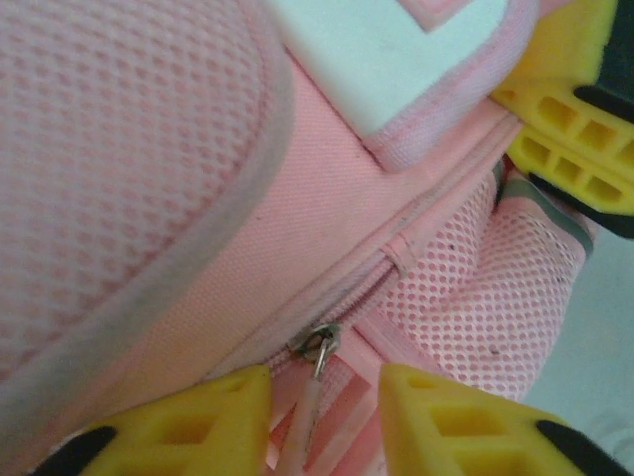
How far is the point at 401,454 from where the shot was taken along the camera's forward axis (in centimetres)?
6.8

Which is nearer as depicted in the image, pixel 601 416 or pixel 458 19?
pixel 458 19

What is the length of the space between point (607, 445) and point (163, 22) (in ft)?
0.770

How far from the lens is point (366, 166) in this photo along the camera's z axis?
92mm

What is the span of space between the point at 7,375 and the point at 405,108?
0.084m

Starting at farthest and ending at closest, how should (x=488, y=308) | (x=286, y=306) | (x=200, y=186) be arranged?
(x=488, y=308) → (x=286, y=306) → (x=200, y=186)

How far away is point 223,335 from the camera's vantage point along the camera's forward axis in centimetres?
8.2

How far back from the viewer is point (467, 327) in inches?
4.32

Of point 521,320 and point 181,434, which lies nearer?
point 181,434

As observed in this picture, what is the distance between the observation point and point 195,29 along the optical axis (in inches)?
2.45

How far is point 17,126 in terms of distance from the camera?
52 millimetres

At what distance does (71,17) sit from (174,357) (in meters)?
0.059

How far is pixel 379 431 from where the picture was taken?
3.72 inches

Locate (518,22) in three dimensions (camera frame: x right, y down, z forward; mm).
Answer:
(49, -52, 94)

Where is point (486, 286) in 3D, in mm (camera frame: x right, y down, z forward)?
(50, 14, 116)

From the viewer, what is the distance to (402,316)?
10.8 cm

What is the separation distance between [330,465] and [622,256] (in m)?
0.224

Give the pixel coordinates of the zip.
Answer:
(377, 273)
